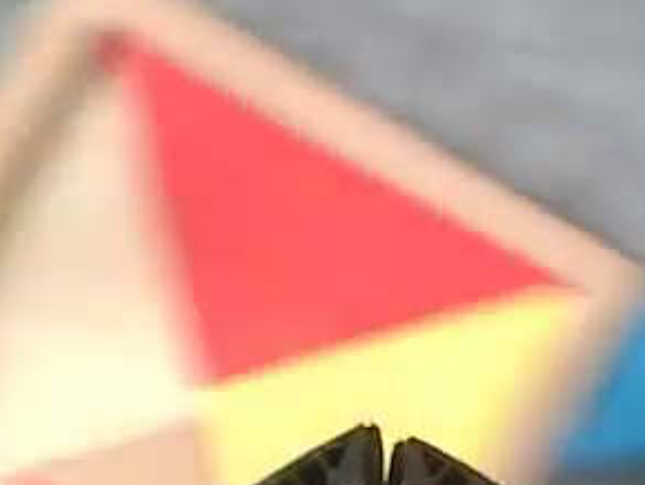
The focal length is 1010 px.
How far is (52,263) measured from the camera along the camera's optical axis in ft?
0.64

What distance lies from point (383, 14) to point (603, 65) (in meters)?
0.04

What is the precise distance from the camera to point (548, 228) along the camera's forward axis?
7.29 inches

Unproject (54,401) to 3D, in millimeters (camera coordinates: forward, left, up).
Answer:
(190, 49, -29)

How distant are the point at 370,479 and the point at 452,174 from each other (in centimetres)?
8.3

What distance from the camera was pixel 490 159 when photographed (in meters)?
0.20

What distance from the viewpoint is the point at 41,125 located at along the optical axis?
19.8cm

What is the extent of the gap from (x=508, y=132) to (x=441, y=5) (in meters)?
0.03

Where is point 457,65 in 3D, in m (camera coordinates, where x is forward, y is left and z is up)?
(0.198, -0.026, 0.035)

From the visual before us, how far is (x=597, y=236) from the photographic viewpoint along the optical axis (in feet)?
0.63

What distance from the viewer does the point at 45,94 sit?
7.82 inches

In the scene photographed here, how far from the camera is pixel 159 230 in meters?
0.19

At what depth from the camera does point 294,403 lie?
183 mm

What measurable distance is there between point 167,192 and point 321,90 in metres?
0.03

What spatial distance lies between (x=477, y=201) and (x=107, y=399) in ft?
0.25

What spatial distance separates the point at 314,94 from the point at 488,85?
0.03 m

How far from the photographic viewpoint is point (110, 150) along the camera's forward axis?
0.645 ft

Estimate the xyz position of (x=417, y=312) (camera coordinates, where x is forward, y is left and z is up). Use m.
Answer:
(0.184, -0.017, -0.013)
